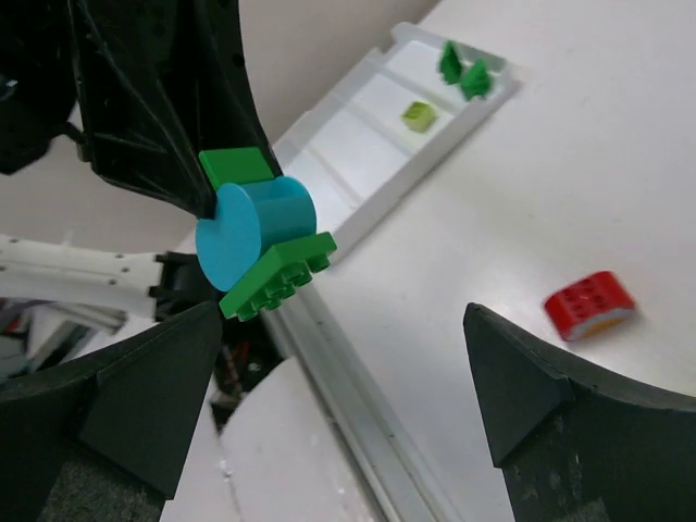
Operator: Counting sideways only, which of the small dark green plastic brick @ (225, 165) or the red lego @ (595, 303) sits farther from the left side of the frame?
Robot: the red lego
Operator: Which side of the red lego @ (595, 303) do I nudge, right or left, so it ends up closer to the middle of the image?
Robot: right
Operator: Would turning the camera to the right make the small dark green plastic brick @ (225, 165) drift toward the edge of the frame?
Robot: yes
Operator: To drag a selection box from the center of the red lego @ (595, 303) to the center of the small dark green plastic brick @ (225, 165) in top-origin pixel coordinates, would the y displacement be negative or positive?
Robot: negative
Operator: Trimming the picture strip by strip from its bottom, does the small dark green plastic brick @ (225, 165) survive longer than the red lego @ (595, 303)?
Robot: yes
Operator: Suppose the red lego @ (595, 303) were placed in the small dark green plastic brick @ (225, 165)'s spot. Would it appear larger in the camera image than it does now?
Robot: yes
